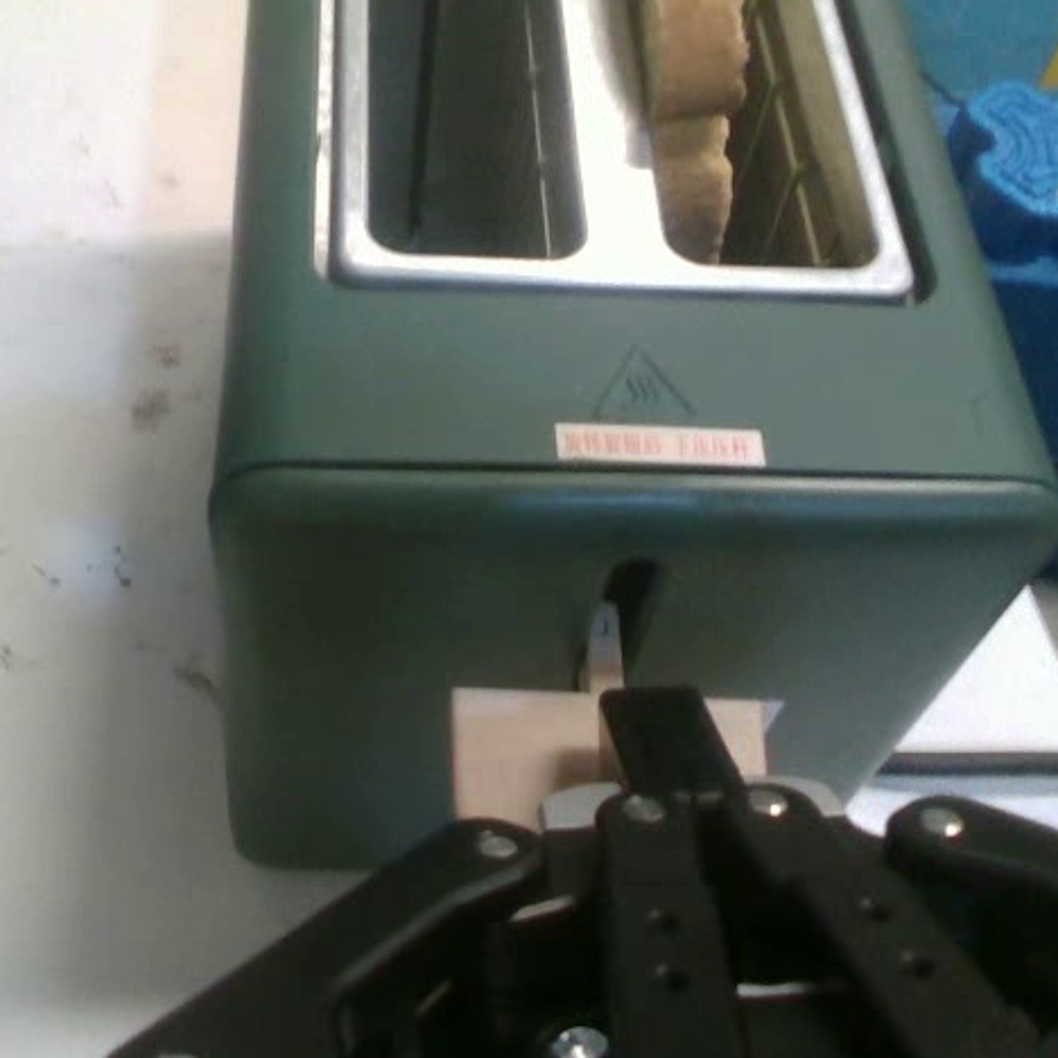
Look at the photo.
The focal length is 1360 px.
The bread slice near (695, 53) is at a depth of 22.5cm.
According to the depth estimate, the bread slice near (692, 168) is 23.5cm from the camera.
